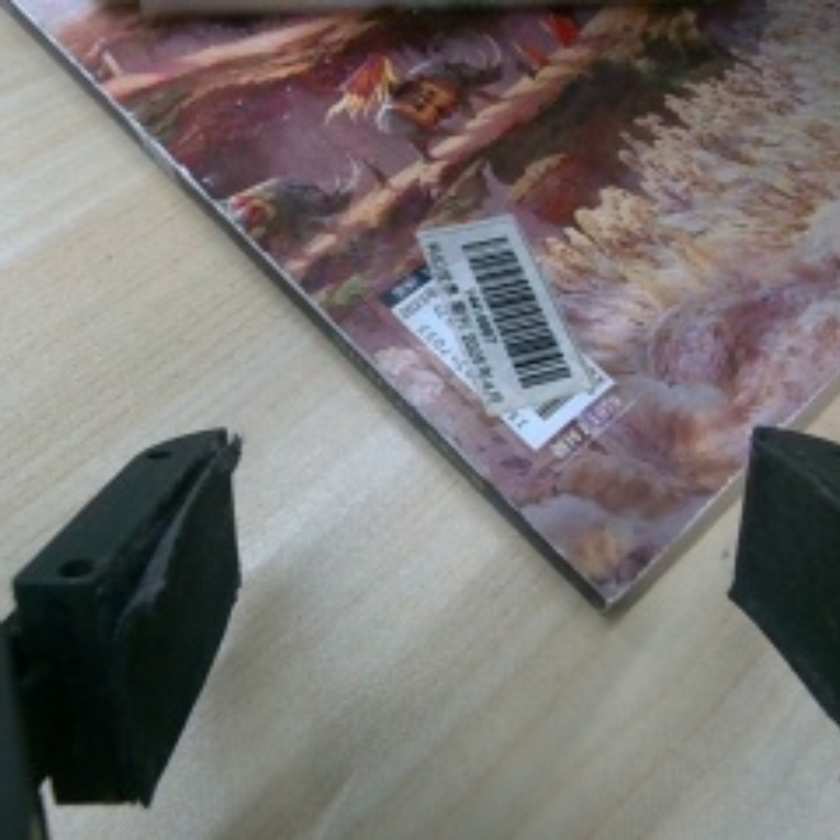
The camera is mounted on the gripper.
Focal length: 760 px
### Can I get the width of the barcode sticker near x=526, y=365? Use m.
0.017 meters.

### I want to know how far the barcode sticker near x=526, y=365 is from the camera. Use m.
0.129 meters.

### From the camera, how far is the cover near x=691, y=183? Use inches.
6.0 inches.

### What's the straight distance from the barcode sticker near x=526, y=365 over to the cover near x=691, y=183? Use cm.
5.7 centimeters.

